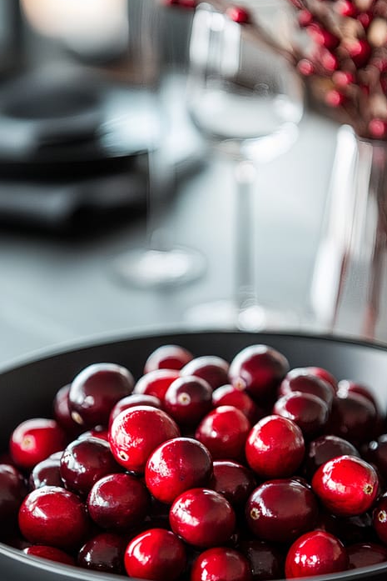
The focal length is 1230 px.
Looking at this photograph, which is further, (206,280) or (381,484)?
(206,280)

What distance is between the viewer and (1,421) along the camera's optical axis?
714 millimetres

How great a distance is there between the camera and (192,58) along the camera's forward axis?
3.29 ft

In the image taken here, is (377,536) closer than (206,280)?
Yes

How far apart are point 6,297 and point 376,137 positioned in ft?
1.24

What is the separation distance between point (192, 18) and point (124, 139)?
315mm

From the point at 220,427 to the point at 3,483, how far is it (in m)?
0.12

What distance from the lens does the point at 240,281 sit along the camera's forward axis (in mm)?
1086

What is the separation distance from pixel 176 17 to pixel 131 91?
346 mm

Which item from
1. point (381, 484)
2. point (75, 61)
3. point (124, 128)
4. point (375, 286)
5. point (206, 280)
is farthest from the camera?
point (75, 61)

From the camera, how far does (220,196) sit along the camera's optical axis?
1313 mm

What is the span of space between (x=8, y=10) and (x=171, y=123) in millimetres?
1862

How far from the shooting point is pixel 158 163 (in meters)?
1.16

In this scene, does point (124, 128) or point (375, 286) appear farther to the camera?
point (124, 128)

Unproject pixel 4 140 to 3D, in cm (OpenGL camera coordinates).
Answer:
(-20, 15, -128)

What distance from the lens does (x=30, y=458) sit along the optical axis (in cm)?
67

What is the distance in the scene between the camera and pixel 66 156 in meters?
1.26

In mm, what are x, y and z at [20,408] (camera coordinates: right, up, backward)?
(-103, -70, -728)

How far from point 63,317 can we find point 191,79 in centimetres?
22

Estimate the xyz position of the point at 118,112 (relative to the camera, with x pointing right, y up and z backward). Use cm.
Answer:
(-8, 19, -136)

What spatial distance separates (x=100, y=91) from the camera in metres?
1.42

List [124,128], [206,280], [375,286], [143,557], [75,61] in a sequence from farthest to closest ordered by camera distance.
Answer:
[75,61] → [124,128] → [206,280] → [375,286] → [143,557]

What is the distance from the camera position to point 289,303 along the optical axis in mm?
1083
